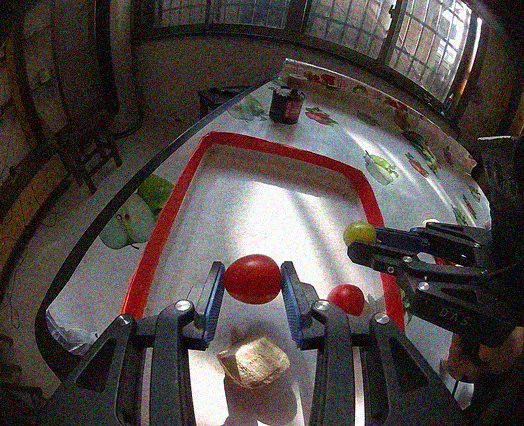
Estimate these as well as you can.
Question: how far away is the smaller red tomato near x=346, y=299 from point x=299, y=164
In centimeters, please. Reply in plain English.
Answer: It's about 16.7 cm.

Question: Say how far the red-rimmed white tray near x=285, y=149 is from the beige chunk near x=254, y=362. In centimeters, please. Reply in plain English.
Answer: Best guess: 21.5 cm.

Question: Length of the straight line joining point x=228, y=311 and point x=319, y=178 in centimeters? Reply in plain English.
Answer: 18.8 cm or so.

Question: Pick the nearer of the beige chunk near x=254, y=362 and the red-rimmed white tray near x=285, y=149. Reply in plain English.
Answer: Should be the beige chunk.

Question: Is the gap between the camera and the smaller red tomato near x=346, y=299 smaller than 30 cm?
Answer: Yes

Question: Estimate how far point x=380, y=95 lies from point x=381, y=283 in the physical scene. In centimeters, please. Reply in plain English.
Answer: Looks like 53.2 cm.

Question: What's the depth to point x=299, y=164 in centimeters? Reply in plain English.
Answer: The depth is 23.8 cm.

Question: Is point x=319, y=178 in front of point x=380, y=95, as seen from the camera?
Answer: Yes

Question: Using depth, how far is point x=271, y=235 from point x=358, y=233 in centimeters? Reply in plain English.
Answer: The distance is about 7.7 cm.

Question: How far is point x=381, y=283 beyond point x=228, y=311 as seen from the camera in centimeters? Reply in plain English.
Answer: by 2.5 cm

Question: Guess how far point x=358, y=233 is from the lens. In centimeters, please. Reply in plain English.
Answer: Close to 14.1 cm.

